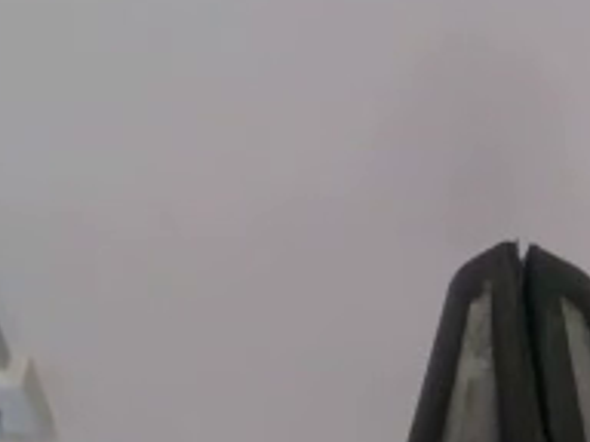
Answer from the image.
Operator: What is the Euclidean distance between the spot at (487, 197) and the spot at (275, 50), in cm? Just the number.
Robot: 20.5
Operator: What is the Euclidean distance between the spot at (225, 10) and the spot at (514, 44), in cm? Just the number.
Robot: 20.6
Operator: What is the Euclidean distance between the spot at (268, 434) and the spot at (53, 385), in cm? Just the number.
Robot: 21.0
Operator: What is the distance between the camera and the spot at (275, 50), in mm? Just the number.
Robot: 753
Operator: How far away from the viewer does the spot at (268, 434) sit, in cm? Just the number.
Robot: 100.6
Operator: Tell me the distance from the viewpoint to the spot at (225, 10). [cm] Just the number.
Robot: 73.7
